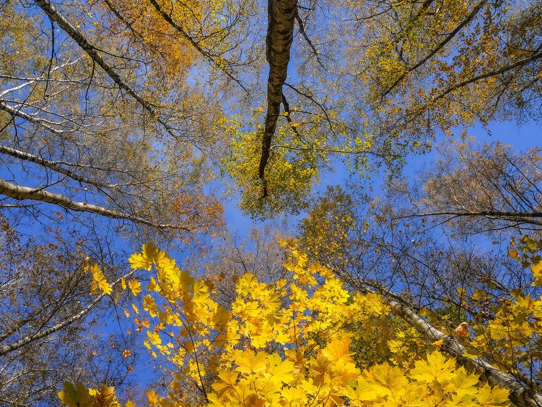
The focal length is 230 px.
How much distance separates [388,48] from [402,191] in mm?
3302

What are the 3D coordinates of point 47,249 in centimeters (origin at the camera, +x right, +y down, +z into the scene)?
(-495, 103, 491)

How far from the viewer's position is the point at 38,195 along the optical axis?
126 inches

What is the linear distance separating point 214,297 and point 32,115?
586cm

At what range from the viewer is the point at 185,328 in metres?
1.29

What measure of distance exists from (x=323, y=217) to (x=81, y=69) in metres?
8.69

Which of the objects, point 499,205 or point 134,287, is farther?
point 499,205

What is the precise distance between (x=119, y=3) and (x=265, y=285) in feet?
18.1

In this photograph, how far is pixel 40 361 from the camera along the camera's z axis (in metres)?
4.94

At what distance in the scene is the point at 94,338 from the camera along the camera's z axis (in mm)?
6218

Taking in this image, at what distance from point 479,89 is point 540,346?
652 centimetres

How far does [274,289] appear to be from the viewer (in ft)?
7.33

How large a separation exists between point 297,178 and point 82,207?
18.3 feet

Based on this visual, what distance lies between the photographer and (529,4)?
588 centimetres

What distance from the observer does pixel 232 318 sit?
189 cm

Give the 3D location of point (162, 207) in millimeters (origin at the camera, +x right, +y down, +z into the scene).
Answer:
(-3119, 118, 6520)

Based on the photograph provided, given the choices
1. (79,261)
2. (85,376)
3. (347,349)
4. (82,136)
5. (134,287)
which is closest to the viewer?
(347,349)

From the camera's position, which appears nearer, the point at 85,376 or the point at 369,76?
the point at 85,376

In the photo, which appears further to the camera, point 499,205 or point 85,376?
point 499,205

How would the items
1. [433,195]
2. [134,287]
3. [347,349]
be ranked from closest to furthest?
1. [347,349]
2. [134,287]
3. [433,195]

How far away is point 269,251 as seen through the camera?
32.3 ft

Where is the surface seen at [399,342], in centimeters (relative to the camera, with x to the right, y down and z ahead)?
(130, 143, 244)

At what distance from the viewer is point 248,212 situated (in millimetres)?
8698
